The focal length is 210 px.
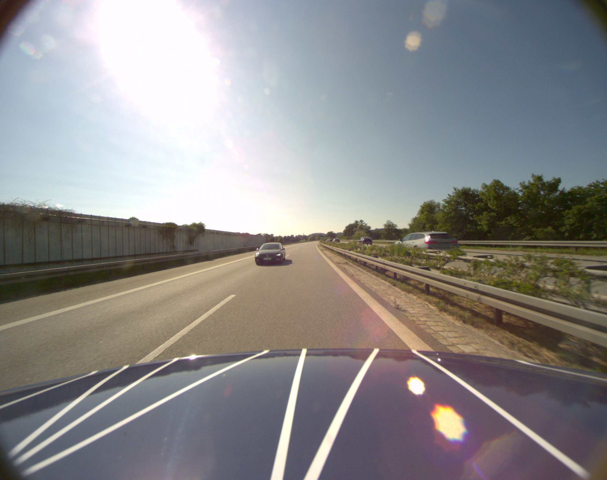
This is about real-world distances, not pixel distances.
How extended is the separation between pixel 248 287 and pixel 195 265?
9861 millimetres

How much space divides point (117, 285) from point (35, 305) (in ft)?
8.74

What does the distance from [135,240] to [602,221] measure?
174 feet

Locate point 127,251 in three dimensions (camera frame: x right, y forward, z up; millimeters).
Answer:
(-10766, 12925, -550)

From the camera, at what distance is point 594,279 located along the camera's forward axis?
10.2 ft

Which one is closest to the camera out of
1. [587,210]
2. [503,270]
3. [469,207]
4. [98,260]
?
[503,270]

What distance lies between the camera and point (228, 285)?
8.29 meters

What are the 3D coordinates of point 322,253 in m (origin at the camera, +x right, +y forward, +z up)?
(2.08, 24.61, -1.29)

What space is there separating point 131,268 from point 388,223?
232 feet

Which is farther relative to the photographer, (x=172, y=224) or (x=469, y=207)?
(x=469, y=207)

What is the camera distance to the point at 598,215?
28822 mm

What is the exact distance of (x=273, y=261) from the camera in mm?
13893

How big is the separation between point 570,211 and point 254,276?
45.3m

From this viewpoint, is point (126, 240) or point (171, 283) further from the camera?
point (126, 240)

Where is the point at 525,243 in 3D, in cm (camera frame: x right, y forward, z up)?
(764, 738, -3)

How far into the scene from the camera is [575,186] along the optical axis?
1310 inches

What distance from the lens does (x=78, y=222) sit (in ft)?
33.5

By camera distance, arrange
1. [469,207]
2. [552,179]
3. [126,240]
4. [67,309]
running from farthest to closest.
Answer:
[469,207]
[552,179]
[126,240]
[67,309]

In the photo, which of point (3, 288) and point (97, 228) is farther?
point (97, 228)

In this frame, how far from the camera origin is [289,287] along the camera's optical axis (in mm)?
7655

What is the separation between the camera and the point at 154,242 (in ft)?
50.0

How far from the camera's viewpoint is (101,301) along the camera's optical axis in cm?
643

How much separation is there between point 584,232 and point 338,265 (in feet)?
134
